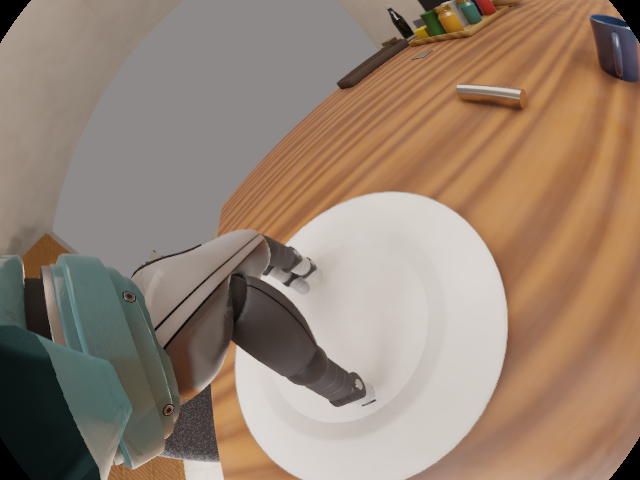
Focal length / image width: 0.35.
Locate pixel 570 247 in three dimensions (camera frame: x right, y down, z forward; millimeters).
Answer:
(169, 5, 85)

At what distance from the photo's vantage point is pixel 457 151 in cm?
20.0

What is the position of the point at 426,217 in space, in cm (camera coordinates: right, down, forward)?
(8.8, -1.9, 17.3)

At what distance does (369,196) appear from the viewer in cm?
23.7

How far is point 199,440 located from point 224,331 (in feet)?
1.89

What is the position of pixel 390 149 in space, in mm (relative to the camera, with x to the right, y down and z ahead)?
(97, -124, 284)

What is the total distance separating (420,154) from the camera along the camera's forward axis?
0.781 feet

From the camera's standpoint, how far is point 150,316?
4.6cm

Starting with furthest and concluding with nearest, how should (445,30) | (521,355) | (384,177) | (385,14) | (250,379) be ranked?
1. (385,14)
2. (445,30)
3. (384,177)
4. (250,379)
5. (521,355)

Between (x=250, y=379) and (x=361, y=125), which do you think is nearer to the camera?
(x=250, y=379)

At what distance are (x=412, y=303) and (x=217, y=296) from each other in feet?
0.44

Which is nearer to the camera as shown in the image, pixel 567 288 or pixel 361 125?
pixel 567 288

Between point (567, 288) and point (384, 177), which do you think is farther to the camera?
point (384, 177)

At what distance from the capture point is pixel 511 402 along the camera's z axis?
7.1cm

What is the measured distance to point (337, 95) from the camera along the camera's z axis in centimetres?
66.2

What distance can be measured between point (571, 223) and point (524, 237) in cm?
4.4

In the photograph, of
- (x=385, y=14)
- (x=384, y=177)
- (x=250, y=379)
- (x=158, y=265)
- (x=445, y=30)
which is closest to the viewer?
(x=158, y=265)

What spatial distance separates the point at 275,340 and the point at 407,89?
47.7cm

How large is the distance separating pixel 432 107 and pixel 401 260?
257 mm

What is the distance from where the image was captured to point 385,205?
21.4 centimetres

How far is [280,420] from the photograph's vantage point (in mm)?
151

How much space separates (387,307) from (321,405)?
97 mm

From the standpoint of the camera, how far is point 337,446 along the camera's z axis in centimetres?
11.1
